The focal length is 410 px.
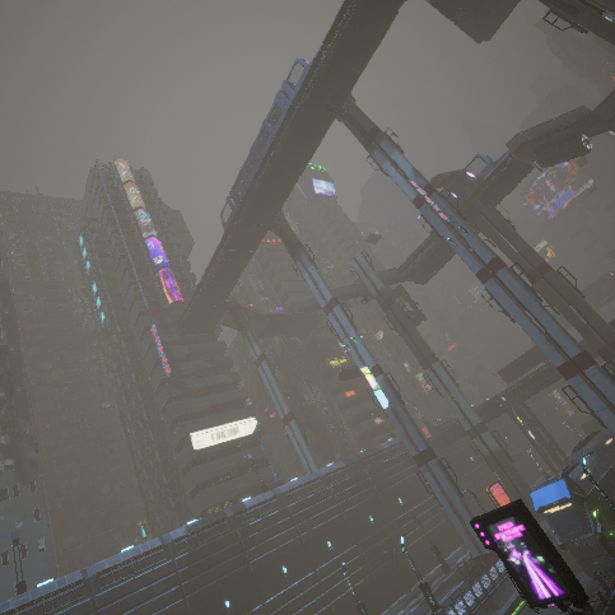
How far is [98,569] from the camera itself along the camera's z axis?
29.9 meters

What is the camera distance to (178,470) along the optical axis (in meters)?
52.8

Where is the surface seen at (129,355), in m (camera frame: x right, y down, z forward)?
(-26.72, 7.25, 59.80)

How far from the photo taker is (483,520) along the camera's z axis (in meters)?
16.2

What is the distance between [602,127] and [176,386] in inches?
2223

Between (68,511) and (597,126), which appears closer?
(597,126)

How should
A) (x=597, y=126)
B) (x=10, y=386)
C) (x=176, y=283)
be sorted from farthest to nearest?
1. (x=176, y=283)
2. (x=10, y=386)
3. (x=597, y=126)

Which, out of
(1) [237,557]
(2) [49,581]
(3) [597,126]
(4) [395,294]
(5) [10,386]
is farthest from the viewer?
(4) [395,294]

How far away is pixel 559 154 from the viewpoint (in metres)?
40.7

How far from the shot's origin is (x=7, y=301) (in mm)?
53765

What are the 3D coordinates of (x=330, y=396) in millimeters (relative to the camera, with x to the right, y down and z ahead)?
(3867, 15718, 71807)

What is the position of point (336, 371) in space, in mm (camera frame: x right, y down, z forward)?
(5060, 11405, 72938)

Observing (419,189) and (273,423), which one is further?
(273,423)

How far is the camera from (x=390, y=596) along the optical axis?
40.3 metres

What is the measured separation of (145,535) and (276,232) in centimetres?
3753

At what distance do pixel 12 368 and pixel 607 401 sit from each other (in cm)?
6004

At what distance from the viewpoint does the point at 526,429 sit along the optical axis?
51.1 meters

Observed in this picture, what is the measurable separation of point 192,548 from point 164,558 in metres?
2.72

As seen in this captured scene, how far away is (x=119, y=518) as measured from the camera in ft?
213

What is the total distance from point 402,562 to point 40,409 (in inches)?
2523

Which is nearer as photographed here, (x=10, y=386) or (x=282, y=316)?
(x=10, y=386)

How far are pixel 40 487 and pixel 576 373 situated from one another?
51.3 m

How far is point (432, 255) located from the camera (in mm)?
51157
